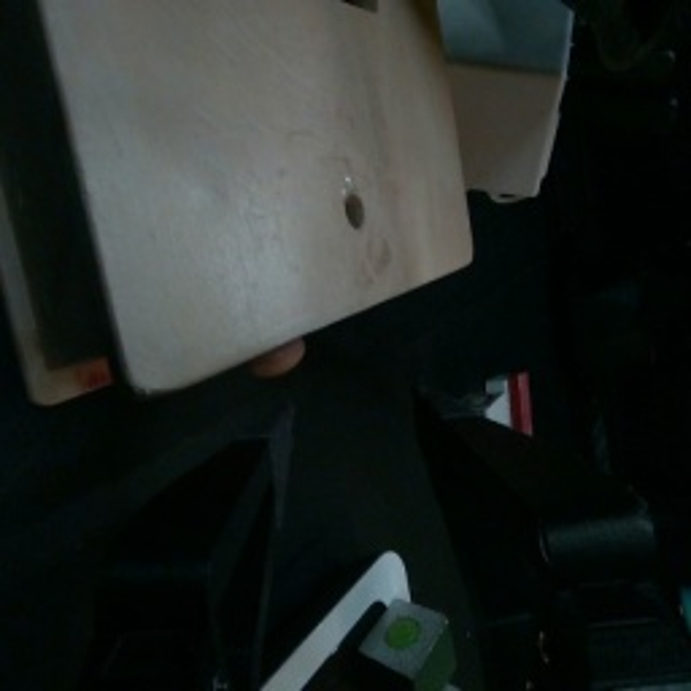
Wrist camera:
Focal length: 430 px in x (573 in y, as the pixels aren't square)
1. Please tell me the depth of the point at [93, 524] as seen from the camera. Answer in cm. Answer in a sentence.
Seen from the camera, the point at [93, 524] lies at a depth of 16.0 cm.
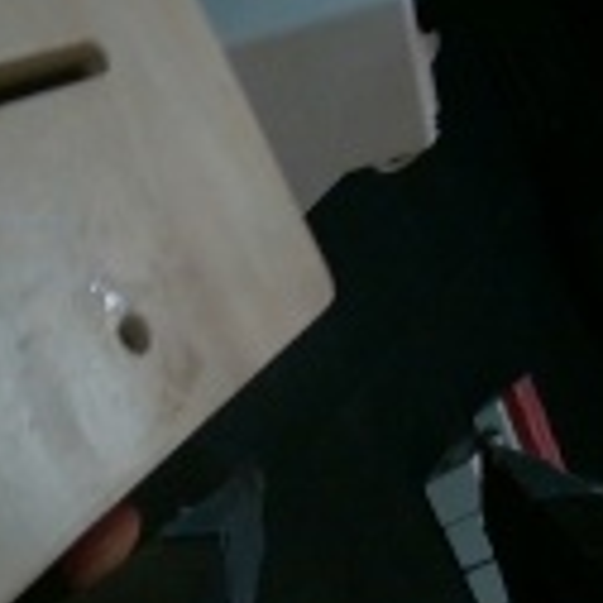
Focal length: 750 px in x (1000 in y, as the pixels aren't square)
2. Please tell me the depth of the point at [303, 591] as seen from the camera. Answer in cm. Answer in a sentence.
Seen from the camera, the point at [303, 591] lies at a depth of 31.7 cm.
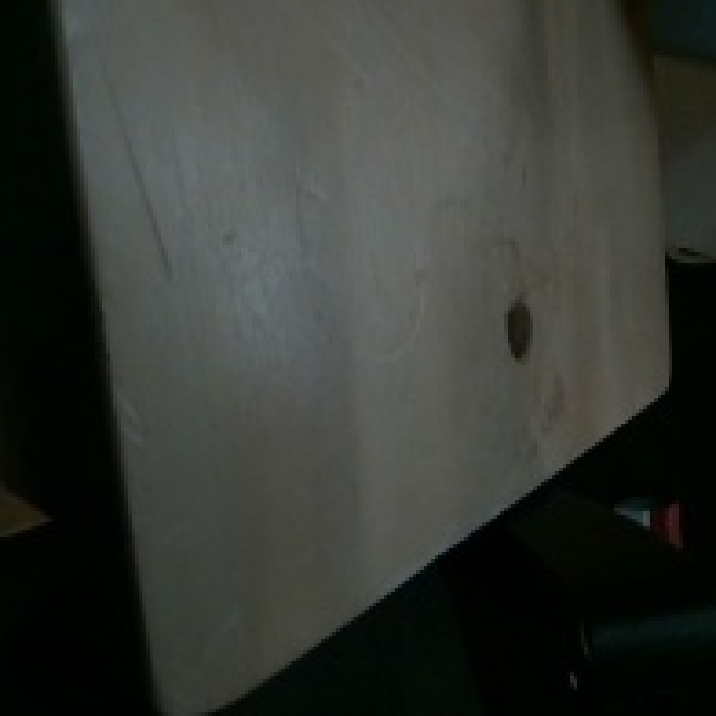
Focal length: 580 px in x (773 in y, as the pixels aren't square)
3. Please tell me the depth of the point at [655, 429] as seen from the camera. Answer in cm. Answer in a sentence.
Seen from the camera, the point at [655, 429] lies at a depth of 44.4 cm.
